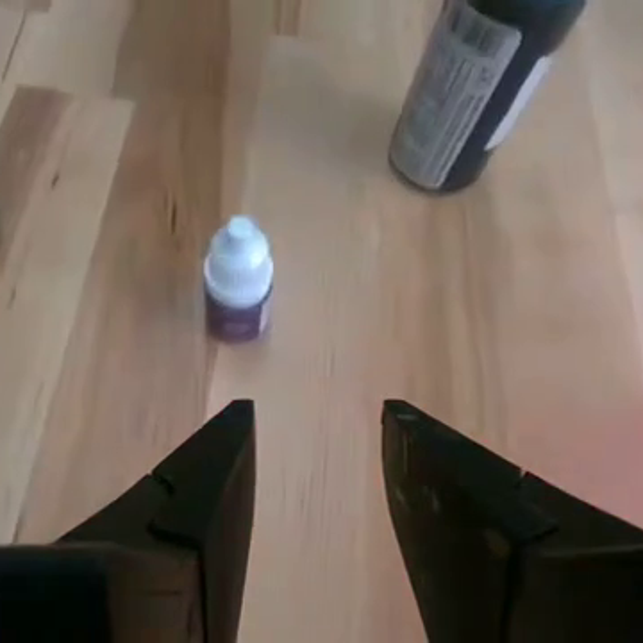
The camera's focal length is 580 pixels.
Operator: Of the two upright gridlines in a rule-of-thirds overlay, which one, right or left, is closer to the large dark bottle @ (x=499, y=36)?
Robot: Right
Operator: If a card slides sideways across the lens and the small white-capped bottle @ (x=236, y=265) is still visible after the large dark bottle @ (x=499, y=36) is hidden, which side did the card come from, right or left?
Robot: Right
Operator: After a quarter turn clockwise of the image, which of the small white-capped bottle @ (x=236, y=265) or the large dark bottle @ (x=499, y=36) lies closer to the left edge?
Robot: The small white-capped bottle
